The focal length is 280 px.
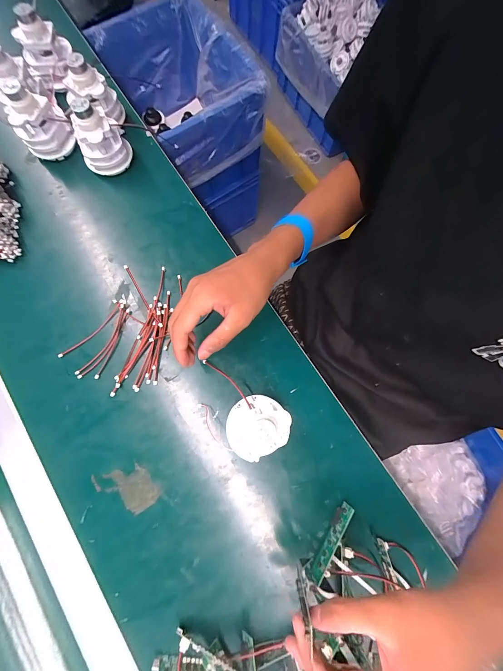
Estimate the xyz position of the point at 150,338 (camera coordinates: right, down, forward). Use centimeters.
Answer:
(-13.4, 0.4, 36.4)

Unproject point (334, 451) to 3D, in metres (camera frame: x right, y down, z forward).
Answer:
(0.105, 0.145, 0.346)

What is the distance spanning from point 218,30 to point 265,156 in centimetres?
49.9

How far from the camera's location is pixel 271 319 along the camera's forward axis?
0.372 m

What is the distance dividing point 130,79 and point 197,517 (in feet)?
4.229

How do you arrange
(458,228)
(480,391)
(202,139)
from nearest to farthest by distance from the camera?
(458,228)
(480,391)
(202,139)

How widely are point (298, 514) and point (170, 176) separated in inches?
20.18

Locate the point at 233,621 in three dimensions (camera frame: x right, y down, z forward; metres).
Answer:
(-0.020, 0.312, 0.300)

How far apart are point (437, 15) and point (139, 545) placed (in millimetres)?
533

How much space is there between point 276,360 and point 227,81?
0.944 m

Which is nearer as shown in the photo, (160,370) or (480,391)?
(480,391)

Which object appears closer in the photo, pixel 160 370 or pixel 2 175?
pixel 160 370

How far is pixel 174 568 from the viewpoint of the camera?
311 mm

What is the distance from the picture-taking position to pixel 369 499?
336mm

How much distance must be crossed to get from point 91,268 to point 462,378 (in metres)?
0.473

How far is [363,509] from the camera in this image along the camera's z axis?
1.098ft

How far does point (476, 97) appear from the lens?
17.4cm

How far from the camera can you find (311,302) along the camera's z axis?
16.34 inches

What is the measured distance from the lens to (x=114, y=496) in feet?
1.068

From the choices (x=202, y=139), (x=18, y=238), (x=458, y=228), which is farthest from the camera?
(x=202, y=139)

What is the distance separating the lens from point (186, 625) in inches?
11.73

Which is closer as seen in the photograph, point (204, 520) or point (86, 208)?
point (204, 520)

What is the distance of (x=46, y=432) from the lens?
1.098ft
